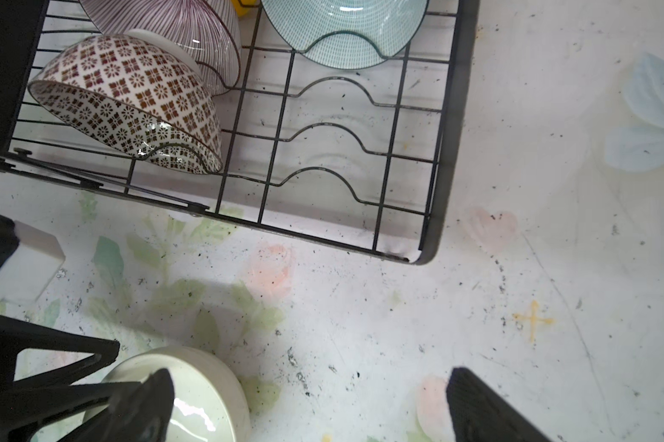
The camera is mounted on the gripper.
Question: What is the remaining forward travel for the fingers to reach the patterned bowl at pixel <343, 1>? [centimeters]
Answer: 21.3cm more.

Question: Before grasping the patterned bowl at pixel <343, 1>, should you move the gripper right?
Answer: Yes.

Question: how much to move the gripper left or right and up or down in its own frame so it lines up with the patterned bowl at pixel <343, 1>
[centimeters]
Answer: Shift 2.9cm right and 13.2cm up.

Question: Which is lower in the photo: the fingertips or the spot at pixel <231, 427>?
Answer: In the photo, the spot at pixel <231, 427> appears lower than the fingertips.

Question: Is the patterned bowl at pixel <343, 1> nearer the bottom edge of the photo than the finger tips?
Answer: No.

